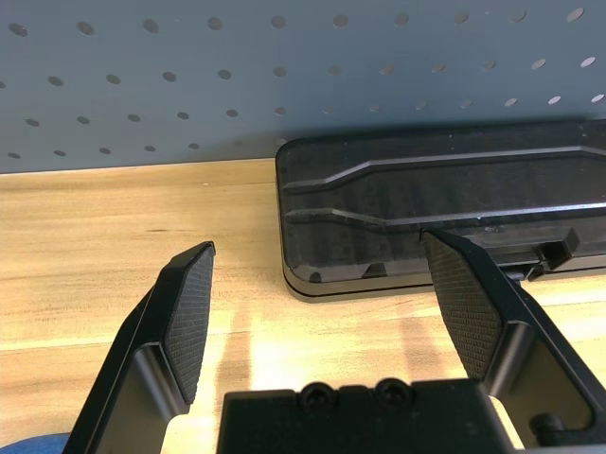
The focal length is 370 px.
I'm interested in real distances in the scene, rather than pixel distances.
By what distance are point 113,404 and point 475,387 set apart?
0.210 feet

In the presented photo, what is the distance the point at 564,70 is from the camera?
24.1 centimetres

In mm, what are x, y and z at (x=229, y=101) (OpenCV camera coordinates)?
(-43, -78, 233)

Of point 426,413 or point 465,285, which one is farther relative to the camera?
point 465,285

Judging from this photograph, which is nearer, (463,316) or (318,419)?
(318,419)

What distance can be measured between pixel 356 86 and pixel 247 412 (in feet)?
0.699

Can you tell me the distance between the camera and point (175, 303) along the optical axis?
0.086 m

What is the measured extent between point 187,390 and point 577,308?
0.235m

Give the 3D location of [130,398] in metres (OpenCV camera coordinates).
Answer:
(-0.032, 0.033, 0.070)

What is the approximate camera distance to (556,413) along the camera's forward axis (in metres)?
0.070

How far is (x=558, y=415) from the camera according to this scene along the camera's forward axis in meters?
0.069

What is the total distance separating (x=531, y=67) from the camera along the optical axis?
0.235 meters

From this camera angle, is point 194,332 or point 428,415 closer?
point 428,415

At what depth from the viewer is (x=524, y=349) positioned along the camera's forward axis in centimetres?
7.9

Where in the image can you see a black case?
(445, 209)

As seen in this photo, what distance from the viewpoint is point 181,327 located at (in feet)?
0.284

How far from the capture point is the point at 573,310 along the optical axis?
0.220 metres
